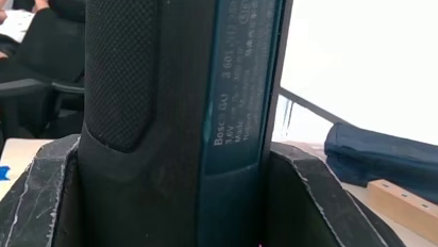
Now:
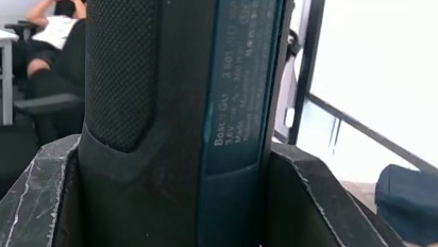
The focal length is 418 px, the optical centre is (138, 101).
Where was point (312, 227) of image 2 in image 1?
on the gripper
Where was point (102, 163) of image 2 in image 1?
on the gripper
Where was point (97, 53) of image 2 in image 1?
on the gripper
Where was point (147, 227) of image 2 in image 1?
on the gripper
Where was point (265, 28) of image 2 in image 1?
on the gripper
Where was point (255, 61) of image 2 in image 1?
on the gripper
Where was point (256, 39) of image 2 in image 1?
on the gripper
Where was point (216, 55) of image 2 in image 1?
on the gripper
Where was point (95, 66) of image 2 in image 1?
on the gripper
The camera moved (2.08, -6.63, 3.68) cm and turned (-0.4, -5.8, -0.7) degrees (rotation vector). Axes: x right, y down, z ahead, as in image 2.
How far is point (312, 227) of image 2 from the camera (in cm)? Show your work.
In image 1: it moves with the camera, so can't triangulate
Estimated depth ~ 6.5 cm
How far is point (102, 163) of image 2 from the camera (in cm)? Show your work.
In image 1: it moves with the camera, so can't triangulate
Estimated depth ~ 7.3 cm
